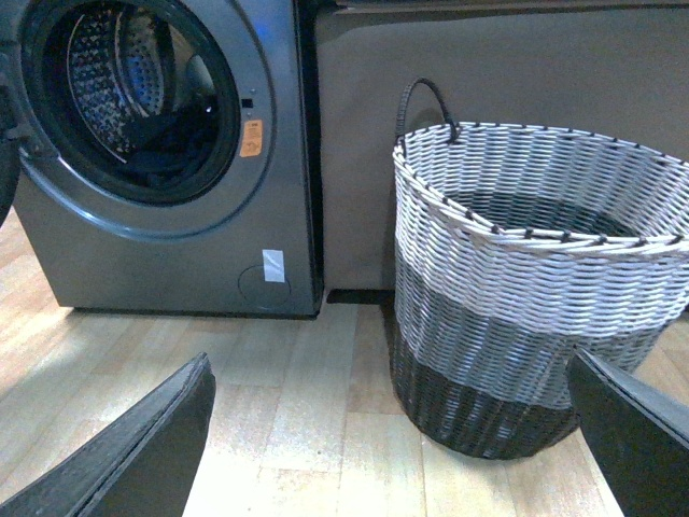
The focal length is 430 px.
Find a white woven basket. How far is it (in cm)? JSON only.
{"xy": [544, 247], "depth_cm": 42.9}
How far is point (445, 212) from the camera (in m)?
0.48
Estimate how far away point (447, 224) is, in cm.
48.1
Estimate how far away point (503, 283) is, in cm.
47.4
